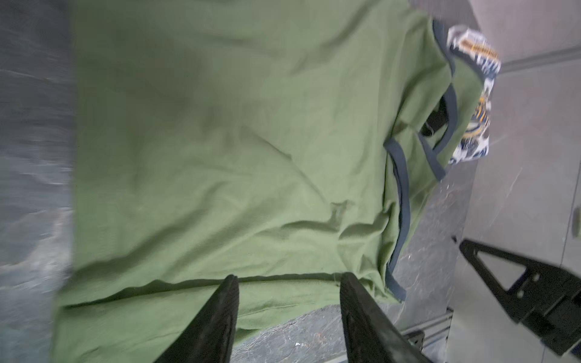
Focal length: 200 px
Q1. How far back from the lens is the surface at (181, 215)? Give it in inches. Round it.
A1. around 7in

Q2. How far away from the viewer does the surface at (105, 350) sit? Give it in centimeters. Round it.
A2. around 16cm

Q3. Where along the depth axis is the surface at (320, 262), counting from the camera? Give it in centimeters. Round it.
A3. around 28cm

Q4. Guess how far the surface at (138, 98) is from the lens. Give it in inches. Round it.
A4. around 6in

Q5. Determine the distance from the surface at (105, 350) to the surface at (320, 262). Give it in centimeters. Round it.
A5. around 22cm

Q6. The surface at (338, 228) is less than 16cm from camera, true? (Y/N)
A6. N

